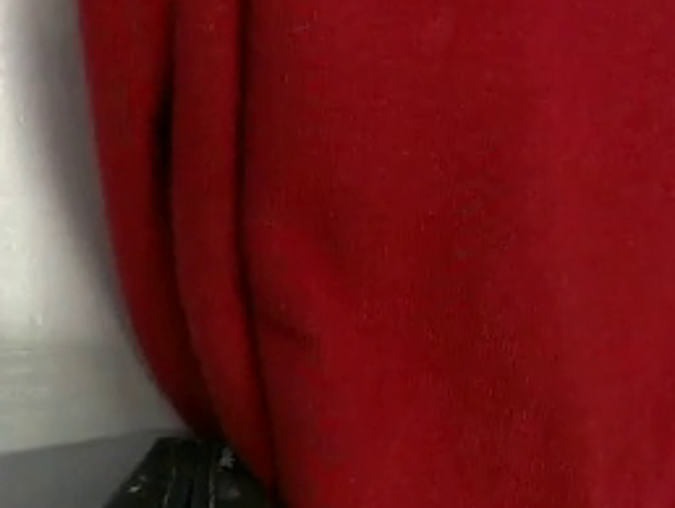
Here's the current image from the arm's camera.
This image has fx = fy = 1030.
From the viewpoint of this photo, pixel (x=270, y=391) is 0.13 metres away.
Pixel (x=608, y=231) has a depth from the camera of 0.15 metres.
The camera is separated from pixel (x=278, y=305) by 0.13 metres.
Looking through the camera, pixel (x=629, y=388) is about 0.16 metres away.
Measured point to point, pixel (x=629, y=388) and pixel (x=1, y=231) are 0.10 metres apart.
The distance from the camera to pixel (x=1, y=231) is 0.12 metres.
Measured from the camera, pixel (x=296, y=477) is 0.13 metres away.
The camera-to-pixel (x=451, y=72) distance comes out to 0.13 metres.
